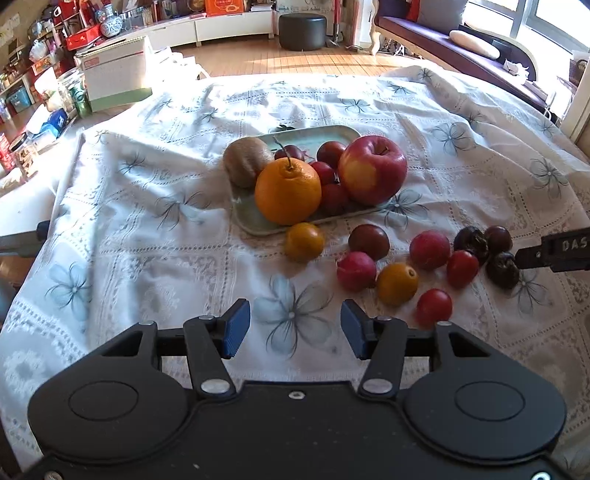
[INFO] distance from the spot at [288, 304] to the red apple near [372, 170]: 15.4 cm
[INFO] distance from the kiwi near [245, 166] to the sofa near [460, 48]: 160.9 cm
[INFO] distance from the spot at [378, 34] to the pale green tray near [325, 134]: 214.3 cm
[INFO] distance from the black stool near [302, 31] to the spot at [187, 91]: 173.4 cm
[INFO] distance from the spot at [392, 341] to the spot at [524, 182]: 36.9 cm
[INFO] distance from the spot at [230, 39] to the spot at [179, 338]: 296.5 cm
